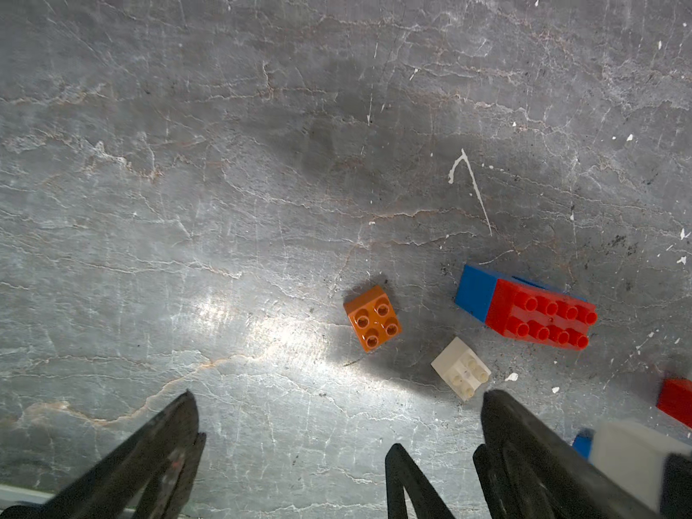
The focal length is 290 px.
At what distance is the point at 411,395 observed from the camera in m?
0.252

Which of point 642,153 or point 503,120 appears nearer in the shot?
point 503,120

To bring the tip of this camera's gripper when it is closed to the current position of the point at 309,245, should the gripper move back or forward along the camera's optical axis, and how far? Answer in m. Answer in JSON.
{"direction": "forward", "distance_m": 0.113}

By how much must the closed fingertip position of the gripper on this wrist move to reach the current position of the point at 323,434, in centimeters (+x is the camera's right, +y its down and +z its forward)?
(-1.8, 8.6, 14.7)

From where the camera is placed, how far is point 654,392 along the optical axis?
0.305 meters

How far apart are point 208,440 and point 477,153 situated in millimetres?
289

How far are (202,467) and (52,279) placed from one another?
164mm

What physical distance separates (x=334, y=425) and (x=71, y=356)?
192 mm

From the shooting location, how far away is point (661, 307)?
0.285 metres

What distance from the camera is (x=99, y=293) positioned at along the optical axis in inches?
7.50

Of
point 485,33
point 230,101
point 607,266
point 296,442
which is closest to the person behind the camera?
point 230,101

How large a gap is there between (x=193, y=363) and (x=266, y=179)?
0.440ft

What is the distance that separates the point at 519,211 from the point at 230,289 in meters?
0.230

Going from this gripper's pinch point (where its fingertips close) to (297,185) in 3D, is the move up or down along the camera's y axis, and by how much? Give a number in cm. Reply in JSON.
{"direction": "up", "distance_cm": 9.6}

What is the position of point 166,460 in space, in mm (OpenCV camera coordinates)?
(-50, 52, 82)

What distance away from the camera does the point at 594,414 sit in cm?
29.6

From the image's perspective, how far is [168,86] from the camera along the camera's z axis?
0.174 meters

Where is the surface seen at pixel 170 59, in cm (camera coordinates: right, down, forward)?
(-10.6, -11.4, 17.2)

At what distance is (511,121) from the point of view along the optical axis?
0.220 m

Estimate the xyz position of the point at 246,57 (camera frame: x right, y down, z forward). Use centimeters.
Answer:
(-6.2, -11.9, 17.9)

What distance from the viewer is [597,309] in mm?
271

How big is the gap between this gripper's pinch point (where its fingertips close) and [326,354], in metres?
0.135

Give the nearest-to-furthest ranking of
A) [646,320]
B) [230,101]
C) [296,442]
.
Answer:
[230,101] < [296,442] < [646,320]

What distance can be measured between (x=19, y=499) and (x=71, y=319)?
130 millimetres

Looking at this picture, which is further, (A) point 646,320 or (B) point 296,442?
(A) point 646,320

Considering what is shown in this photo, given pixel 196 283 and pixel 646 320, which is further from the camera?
pixel 646 320

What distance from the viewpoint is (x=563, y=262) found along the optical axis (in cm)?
25.4
